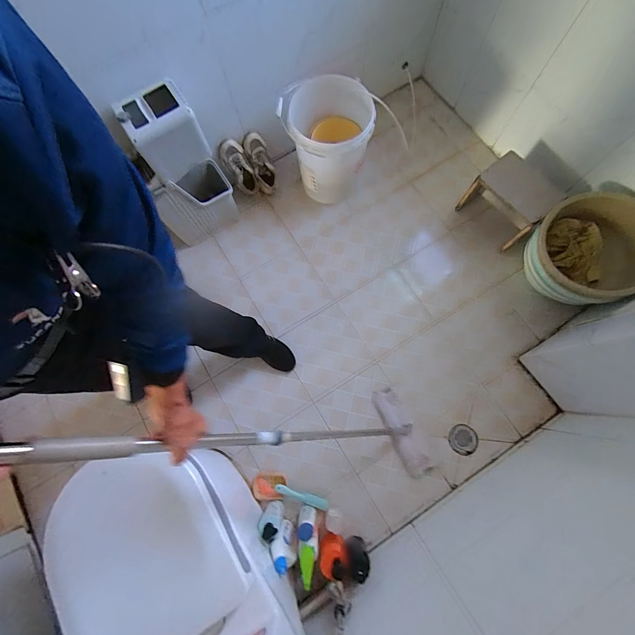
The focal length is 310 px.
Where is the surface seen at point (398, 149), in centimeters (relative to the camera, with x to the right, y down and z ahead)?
(37.5, -77.8, 143.5)

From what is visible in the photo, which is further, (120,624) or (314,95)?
(314,95)

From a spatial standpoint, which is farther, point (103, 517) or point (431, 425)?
point (431, 425)

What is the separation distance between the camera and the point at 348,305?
4.363 ft

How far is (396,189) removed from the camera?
4.843 ft

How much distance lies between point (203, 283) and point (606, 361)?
1.41m

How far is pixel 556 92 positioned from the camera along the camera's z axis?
1.18 metres

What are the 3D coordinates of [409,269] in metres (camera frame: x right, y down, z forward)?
(0.409, -0.214, 1.374)

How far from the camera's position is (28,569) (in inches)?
41.75

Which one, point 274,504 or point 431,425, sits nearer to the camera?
point 274,504

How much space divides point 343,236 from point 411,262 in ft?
1.08

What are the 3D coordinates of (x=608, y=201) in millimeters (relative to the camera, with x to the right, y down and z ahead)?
(1001, -399, 1065)

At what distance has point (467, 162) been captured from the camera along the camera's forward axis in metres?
1.44

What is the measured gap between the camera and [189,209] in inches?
46.87

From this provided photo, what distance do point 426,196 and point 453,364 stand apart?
2.565 feet

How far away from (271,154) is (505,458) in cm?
159.1

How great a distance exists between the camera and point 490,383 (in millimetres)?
1226

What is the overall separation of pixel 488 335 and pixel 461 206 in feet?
1.88

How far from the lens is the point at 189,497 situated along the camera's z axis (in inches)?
29.81

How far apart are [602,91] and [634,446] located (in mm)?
1212

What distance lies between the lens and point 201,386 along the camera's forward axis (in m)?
1.23
